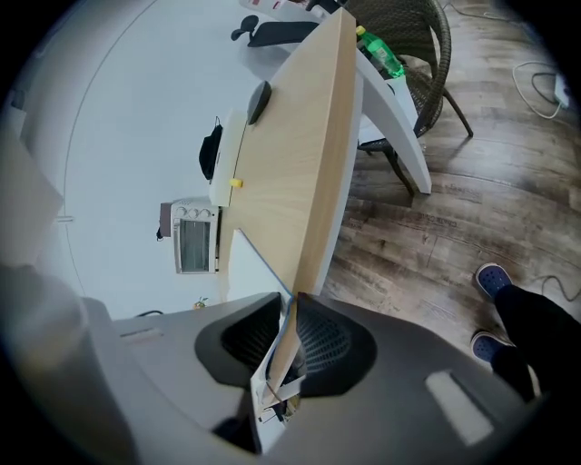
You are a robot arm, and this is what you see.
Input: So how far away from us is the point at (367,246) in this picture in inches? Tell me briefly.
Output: 29.9in, roughly.
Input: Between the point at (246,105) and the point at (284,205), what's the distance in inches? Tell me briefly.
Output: It's about 45.7in.
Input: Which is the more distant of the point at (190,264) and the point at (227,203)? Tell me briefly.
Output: It would be the point at (190,264).
